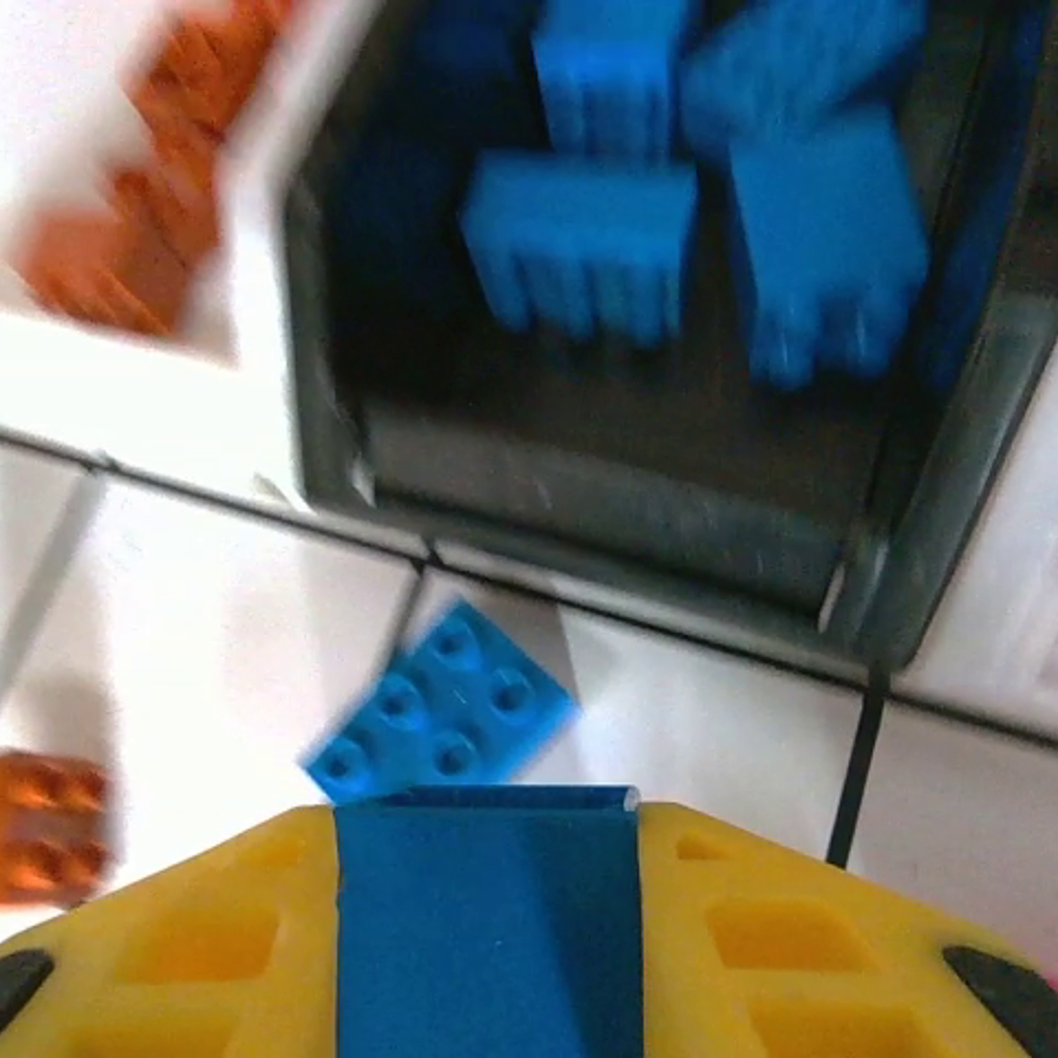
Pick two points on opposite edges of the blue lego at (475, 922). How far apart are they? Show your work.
True span ~ 2.3 cm
Edges: (340, 922), (640, 922)
Span in pixels = 640 - 340 = 300 px
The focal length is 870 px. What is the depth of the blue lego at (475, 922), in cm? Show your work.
Depth = focal length * true span / span in pixels = 870 * 2.3 / 300 = 6.7 cm
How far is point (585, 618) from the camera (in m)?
0.191
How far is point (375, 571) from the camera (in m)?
0.207
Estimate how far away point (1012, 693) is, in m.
0.138
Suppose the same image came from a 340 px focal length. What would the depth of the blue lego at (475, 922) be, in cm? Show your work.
Depth = focal length * true span / span in pixels = 340 * 2.3 / 300 = 2.6 cm
